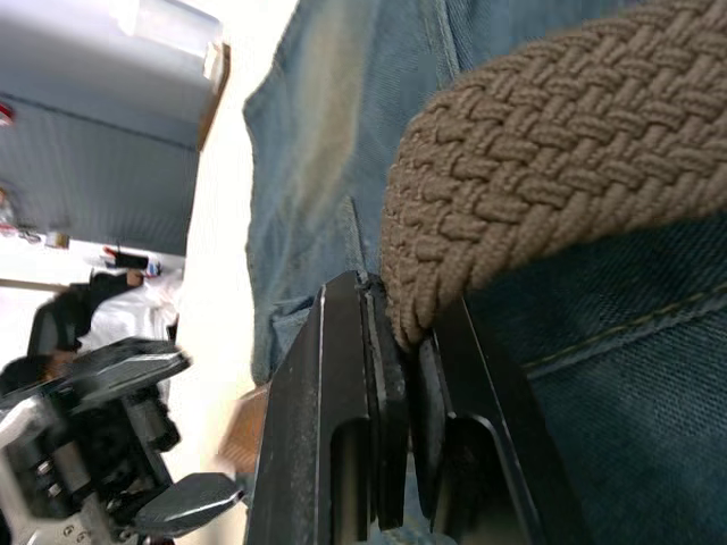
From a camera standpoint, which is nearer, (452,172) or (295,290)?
(452,172)

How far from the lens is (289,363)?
6.8 centimetres

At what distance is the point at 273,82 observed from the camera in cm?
40.7

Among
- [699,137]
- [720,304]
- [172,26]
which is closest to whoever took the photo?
[699,137]

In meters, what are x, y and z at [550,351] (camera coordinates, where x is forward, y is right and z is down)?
(0.107, 0.046, 0.021)

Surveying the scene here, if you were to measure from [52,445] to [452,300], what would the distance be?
7.62 inches

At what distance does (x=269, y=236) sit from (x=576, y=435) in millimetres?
282

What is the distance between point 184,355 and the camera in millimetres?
156

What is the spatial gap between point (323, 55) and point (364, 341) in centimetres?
28.4

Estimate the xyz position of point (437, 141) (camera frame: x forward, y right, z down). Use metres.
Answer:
(0.070, 0.012, -0.020)

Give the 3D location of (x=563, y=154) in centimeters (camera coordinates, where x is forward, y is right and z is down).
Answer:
(6.1, 2.8, -1.5)

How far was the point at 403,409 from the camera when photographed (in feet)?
0.201

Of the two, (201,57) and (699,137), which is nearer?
(699,137)

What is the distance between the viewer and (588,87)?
0.062m

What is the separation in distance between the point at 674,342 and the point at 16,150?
123.6 cm

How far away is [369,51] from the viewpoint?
22.4cm

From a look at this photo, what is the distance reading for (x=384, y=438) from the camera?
6.1 centimetres

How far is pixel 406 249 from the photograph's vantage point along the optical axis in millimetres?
70

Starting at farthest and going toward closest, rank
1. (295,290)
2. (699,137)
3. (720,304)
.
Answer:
1. (295,290)
2. (720,304)
3. (699,137)

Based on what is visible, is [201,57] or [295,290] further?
[201,57]

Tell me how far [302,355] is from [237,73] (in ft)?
1.971

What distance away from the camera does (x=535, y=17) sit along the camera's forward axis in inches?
5.02

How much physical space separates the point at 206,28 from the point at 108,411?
68.4cm
